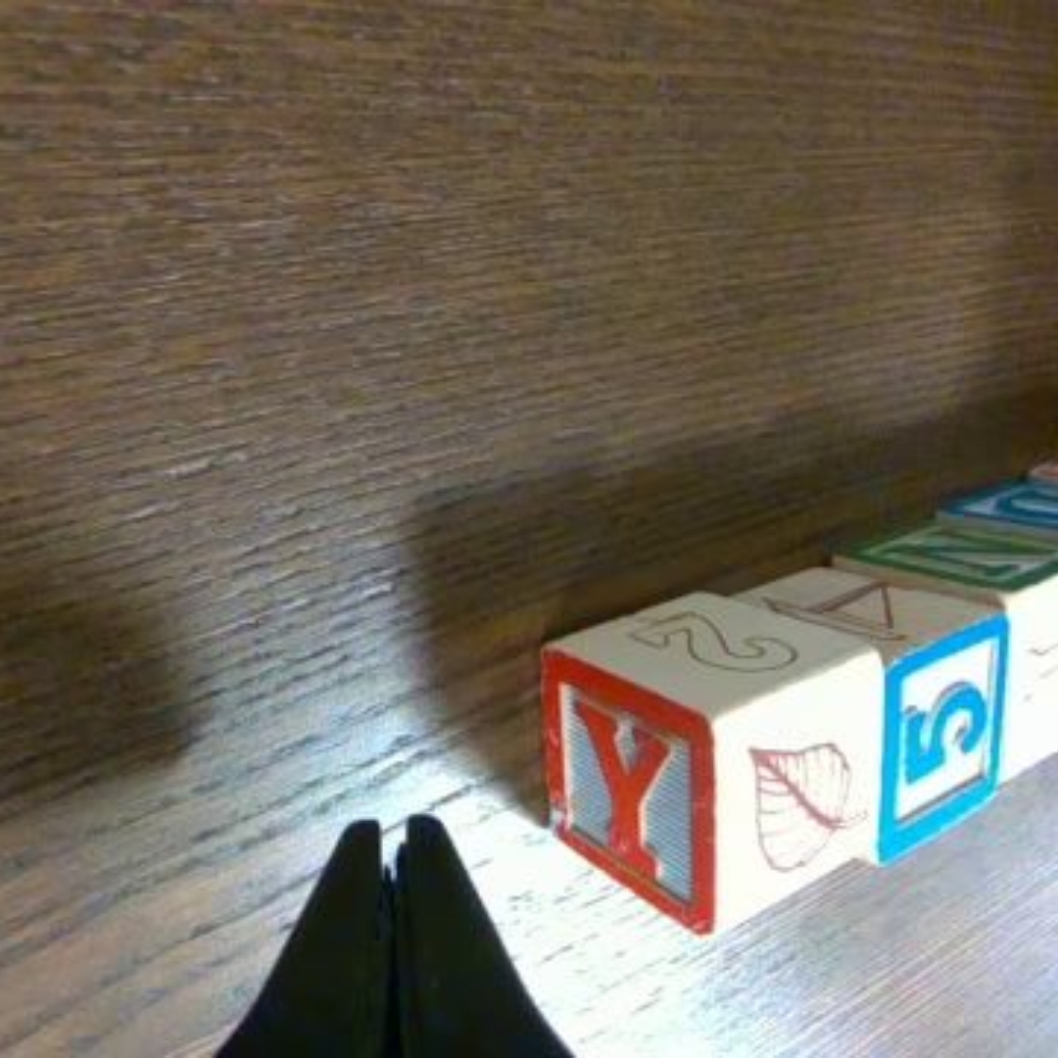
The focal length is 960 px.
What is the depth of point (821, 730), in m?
0.112
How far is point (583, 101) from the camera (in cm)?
11.8
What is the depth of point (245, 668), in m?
0.107
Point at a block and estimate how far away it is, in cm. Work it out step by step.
Pixel: (709, 700)
Endpoints: (548, 762), (880, 762)
Size in the image = 880 - 548 = 332 px
True size ~ 4.1 cm
Depth = focal length * true size / size in the image = 960 * 4.1 / 332 = 11.9 cm
